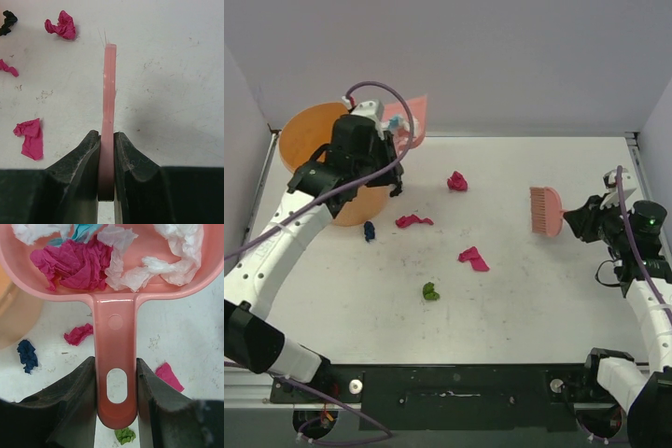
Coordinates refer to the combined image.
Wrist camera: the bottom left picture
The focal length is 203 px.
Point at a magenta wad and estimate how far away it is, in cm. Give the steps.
Location: (73, 263)
Endpoints: (33, 263), (110, 262)
Apparent size = sqrt((110 - 33)^2 + (263 - 262)^2) = 77 px
Actual size: about 5.1 cm
Distance = focal length * actual size / apparent size = 203 * 5.1 / 77 = 13.4 cm
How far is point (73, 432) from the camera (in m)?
0.082
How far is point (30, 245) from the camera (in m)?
0.138
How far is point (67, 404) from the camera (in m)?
0.071
